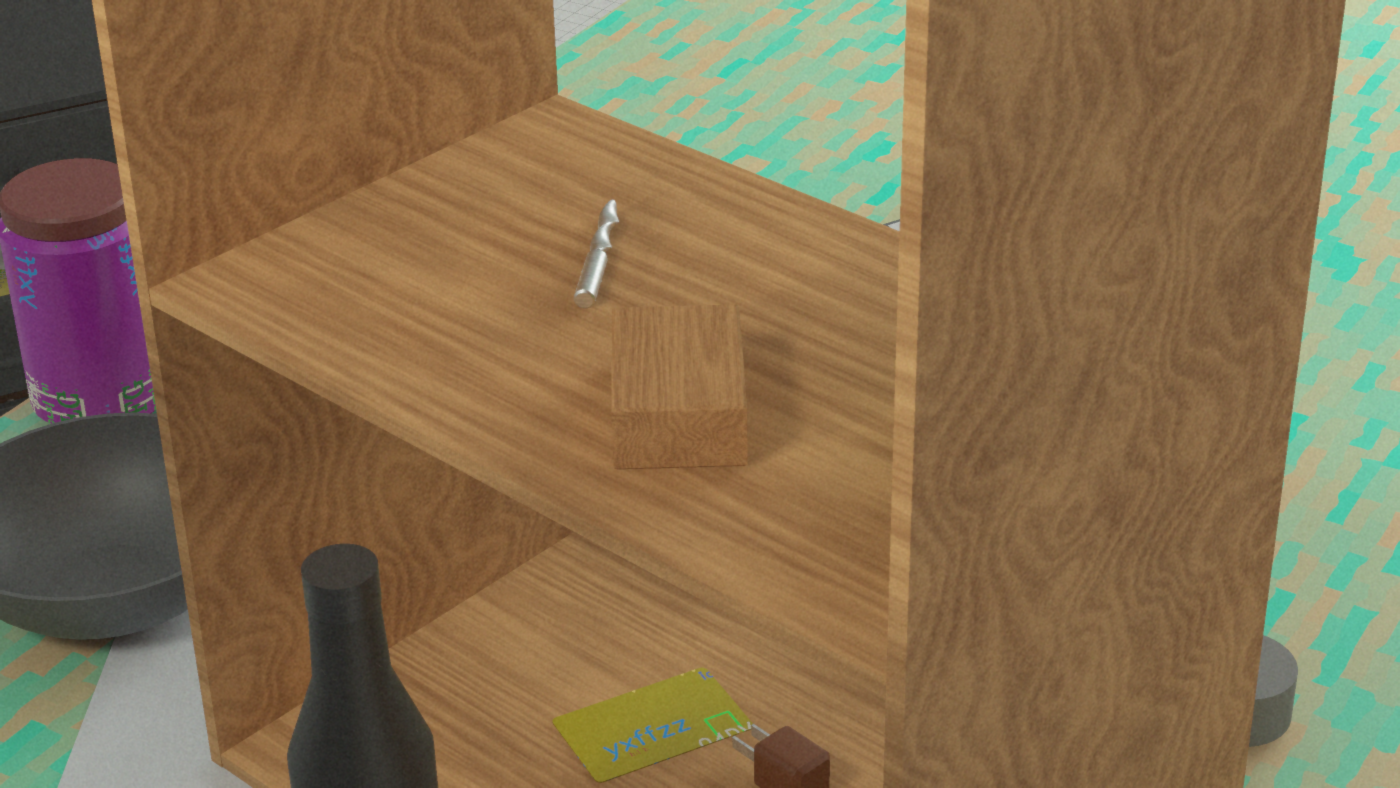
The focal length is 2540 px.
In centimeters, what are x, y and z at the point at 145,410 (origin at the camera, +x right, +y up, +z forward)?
(-32.7, -1.0, 149.6)

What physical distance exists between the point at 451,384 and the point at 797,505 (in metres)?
0.163

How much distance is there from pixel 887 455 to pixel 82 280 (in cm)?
62.8

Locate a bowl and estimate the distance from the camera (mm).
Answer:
(88, 529), 1398 mm

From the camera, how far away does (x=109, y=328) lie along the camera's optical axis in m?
1.456

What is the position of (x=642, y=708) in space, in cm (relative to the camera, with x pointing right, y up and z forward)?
(-2.9, -15.6, 125.8)

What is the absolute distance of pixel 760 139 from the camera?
1800mm

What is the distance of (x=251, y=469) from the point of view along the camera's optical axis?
1.181m

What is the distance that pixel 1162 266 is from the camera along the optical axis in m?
0.888

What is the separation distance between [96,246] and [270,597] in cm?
30.5

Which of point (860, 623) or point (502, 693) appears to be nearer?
point (860, 623)

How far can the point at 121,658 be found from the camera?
131.3cm

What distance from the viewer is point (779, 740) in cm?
119.7

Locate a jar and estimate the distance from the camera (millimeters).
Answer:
(75,291), 1436 millimeters

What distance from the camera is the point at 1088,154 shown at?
821 millimetres

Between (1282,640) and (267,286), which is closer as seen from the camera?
(267,286)

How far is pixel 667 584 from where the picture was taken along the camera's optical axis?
1.345 m

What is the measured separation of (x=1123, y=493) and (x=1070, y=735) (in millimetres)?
103

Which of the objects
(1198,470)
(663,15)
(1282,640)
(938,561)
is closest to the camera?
(938,561)
